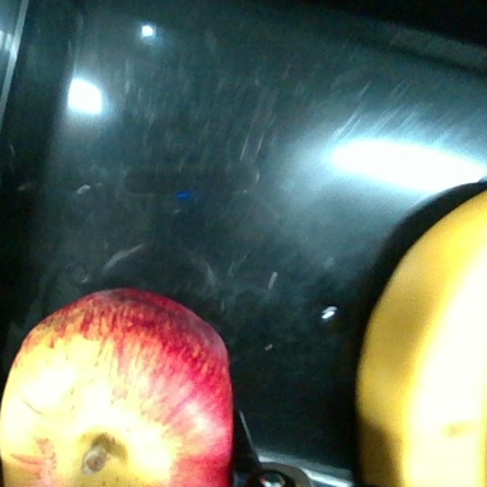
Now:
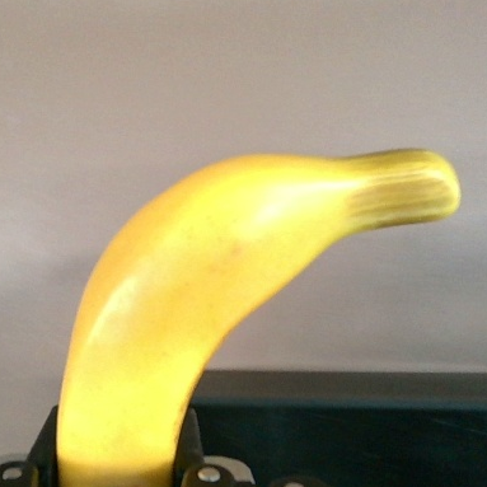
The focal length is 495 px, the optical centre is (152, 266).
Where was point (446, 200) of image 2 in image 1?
out of view
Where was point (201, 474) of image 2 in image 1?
on the gripper
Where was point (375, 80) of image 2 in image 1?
out of view
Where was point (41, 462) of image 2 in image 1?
on the gripper
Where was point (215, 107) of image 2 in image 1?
out of view
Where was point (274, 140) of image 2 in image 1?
out of view
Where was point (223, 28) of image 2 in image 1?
out of view
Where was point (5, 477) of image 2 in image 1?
on the gripper
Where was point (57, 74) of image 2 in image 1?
out of view
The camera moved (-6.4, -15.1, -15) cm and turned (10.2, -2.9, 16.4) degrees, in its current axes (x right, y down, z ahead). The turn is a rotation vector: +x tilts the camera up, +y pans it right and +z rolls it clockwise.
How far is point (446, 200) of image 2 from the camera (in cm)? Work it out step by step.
Match in image 1: out of view, so can't triangulate
Estimated depth ≈ 12.0 cm
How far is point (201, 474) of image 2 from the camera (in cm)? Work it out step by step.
Match in image 1: it moves with the camera, so can't triangulate
Estimated depth ≈ 11.8 cm
